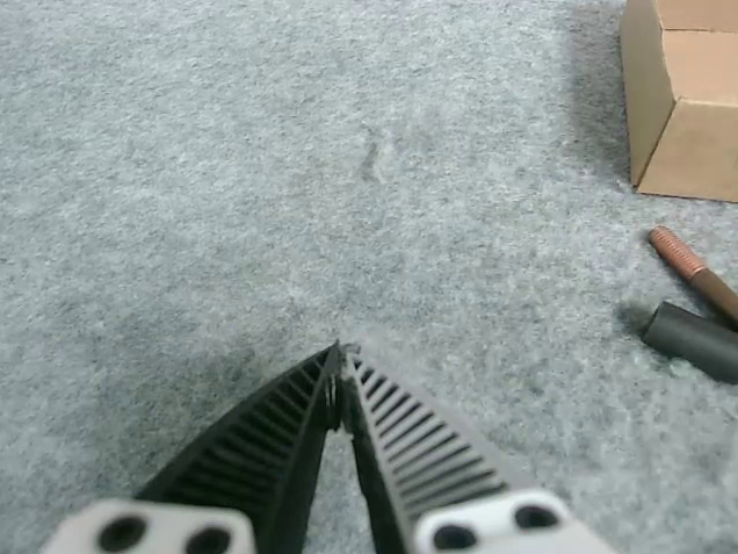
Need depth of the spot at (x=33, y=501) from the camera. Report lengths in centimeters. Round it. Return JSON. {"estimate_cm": 19}
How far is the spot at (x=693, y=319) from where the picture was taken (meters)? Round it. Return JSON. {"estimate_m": 0.19}
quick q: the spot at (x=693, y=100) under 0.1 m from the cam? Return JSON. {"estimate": false}
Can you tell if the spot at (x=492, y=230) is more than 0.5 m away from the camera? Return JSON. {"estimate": false}
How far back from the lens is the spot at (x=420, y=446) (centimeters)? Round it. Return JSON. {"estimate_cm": 9}
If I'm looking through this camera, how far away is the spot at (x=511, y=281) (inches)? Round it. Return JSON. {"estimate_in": 9}
